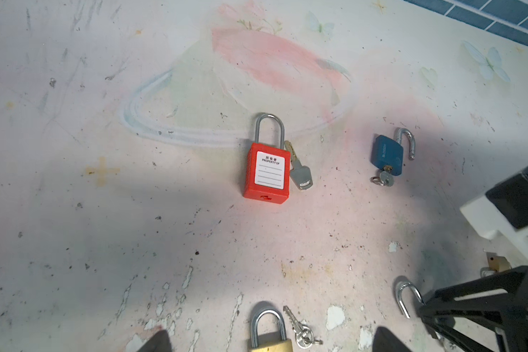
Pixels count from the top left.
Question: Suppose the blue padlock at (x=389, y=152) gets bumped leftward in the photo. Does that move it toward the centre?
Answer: yes

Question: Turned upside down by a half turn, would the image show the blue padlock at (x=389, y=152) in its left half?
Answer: yes

